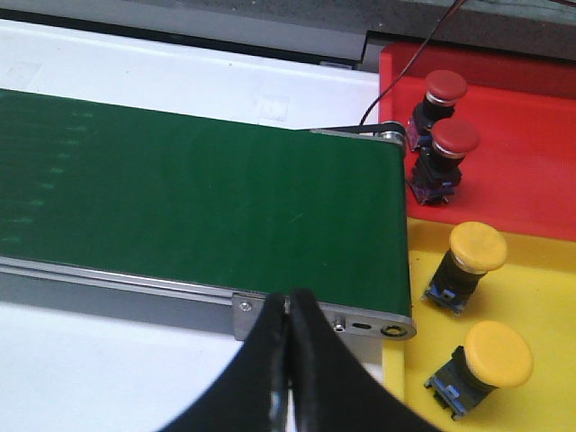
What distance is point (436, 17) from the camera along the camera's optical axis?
1.497 feet

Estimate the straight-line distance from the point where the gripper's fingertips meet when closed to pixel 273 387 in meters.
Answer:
0.045

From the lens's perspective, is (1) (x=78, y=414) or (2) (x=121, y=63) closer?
(1) (x=78, y=414)

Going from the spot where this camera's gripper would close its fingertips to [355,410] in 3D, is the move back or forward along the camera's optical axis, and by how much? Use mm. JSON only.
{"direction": "back", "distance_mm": 52}

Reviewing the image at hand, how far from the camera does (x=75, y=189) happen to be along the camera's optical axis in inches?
12.20

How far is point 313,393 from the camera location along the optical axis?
0.069 m

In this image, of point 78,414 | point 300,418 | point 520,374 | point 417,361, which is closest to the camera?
point 300,418

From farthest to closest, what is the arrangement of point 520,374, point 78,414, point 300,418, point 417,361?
1. point 417,361
2. point 78,414
3. point 520,374
4. point 300,418

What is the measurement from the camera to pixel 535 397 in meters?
0.307

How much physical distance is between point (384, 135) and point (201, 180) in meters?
0.155

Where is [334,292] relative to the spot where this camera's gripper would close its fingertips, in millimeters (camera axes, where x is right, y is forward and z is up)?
(27, 158, -22)

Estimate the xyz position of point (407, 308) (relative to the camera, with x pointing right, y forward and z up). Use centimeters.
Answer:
(7.4, 27.1, -6.2)

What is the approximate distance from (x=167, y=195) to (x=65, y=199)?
0.223ft

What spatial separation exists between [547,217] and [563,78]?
7.44 inches

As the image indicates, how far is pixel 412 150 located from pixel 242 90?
7.79 inches

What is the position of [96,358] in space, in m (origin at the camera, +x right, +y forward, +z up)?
(-0.130, 0.309, -0.106)

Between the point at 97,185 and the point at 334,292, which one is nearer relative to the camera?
the point at 334,292

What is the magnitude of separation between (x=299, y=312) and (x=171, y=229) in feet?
0.698

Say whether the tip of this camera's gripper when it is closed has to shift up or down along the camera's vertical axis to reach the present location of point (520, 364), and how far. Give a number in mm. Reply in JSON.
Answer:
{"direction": "down", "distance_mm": 54}

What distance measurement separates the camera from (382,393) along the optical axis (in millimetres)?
69

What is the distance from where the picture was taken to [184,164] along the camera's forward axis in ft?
1.086

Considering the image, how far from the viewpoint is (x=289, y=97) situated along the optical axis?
49.5cm

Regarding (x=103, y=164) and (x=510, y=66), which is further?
(x=510, y=66)

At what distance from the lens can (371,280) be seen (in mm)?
281

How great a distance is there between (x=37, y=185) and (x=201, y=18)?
0.298 metres

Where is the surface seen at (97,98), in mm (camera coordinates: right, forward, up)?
(-200, 477, 114)

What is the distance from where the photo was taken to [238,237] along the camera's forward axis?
0.295 meters
